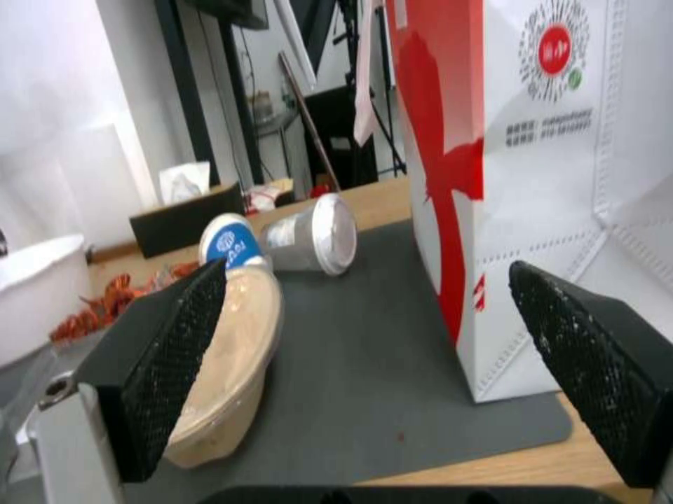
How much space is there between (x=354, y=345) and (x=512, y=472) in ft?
0.60

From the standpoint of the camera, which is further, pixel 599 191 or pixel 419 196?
pixel 419 196

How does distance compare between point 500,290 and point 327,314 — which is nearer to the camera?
point 500,290

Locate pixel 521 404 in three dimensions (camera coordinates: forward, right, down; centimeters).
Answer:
(25.3, 13.9, 8.6)

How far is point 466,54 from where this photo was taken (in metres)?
0.19

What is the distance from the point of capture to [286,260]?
51.2 cm

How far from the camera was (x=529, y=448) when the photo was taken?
223mm

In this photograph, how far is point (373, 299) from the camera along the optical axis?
42.7 cm

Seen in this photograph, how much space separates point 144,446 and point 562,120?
0.23 m

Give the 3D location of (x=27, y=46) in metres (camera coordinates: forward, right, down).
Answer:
(0.751, -0.688, -0.345)

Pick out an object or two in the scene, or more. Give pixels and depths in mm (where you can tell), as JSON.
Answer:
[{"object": "round tan lidded bowl", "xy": [235, 349], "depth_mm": 311}, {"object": "blue paper cup", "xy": [230, 243], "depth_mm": 492}, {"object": "takeout bag", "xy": [547, 174], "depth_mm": 206}, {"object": "clear plastic cup", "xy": [311, 241]}]

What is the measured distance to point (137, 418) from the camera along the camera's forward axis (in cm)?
7.3

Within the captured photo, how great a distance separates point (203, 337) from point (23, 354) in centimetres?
61.5

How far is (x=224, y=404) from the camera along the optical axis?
0.25m

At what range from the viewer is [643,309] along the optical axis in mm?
226

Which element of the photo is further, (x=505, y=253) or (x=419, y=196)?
(x=419, y=196)

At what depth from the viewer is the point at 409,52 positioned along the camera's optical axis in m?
0.29

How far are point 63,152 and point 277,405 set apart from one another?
0.80 metres
